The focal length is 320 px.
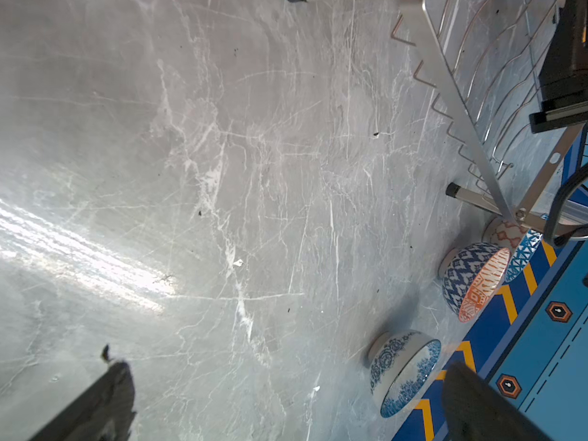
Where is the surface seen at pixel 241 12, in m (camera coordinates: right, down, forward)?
(-0.028, -0.104, 0.165)

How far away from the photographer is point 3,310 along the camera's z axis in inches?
6.40

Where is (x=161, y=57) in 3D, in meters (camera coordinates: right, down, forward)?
(-0.066, -0.075, 0.153)

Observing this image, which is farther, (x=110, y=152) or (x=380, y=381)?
(x=380, y=381)

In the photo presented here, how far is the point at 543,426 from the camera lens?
0.689 m

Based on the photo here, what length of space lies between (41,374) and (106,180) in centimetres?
11.7

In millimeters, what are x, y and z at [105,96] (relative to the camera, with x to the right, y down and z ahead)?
(-89, -55, 147)

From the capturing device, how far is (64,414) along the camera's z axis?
7.3 centimetres

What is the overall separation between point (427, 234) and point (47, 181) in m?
0.392

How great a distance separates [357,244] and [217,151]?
184 mm

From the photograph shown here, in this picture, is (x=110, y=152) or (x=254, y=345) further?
(x=254, y=345)

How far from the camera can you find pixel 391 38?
23.4 centimetres

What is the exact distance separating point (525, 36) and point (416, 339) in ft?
1.175

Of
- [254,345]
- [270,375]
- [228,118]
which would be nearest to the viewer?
[228,118]

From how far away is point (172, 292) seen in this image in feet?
0.719

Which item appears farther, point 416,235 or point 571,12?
point 416,235

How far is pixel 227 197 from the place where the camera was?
21.2cm

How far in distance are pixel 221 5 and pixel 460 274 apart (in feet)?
1.380

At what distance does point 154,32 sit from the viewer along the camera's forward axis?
14.6 centimetres

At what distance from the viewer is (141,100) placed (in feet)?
0.513

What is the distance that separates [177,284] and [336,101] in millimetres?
164

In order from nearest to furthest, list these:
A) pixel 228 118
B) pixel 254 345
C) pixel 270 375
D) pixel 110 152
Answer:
pixel 110 152 < pixel 228 118 < pixel 254 345 < pixel 270 375

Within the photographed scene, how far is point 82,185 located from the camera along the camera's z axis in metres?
0.158
